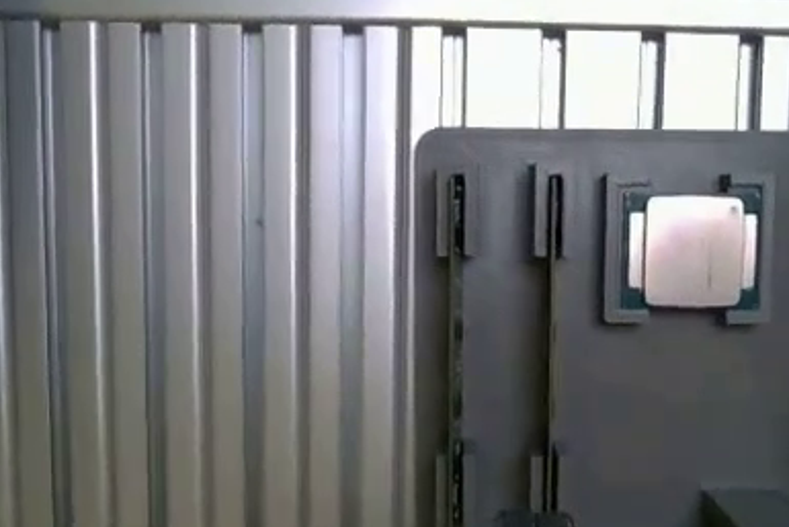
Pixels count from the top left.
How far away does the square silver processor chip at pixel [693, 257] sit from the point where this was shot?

307 mm

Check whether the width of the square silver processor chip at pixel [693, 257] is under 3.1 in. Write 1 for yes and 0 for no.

1

